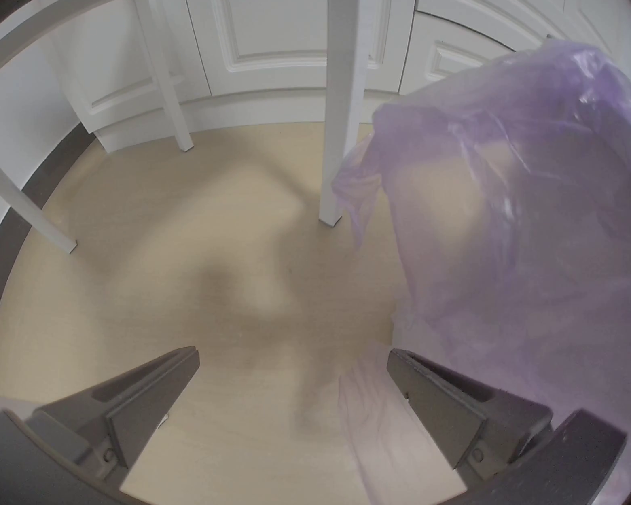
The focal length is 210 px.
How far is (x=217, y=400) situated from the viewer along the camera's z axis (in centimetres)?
17.2

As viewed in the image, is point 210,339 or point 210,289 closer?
point 210,339

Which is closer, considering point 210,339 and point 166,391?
point 166,391

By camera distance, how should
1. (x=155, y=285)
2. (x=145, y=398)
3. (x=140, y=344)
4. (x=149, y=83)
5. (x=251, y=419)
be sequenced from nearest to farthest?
(x=145, y=398) < (x=251, y=419) < (x=140, y=344) < (x=155, y=285) < (x=149, y=83)

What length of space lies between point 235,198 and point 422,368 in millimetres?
311

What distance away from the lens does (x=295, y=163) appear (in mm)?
348

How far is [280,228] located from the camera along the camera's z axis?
27.4cm

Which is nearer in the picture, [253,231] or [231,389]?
[231,389]

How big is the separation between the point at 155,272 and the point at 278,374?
210mm

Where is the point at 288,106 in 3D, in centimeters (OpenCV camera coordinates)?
(-5.4, -32.6, 40.7)

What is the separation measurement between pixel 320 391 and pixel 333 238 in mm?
176

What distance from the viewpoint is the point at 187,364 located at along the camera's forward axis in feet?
0.257

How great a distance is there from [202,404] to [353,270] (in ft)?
0.733

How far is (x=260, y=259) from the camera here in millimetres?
252

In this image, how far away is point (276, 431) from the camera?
0.164 meters

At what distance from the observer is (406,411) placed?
0.177 metres

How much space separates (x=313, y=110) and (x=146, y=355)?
0.541 m

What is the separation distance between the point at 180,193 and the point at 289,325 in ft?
0.950

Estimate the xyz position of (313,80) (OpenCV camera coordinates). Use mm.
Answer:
(4, -350, 355)

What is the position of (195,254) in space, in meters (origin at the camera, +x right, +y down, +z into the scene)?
(-0.158, 0.003, 0.252)

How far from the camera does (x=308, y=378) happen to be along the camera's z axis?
191 millimetres

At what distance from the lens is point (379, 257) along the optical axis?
0.846ft

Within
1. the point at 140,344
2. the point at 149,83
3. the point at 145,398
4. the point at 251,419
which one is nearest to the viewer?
the point at 145,398
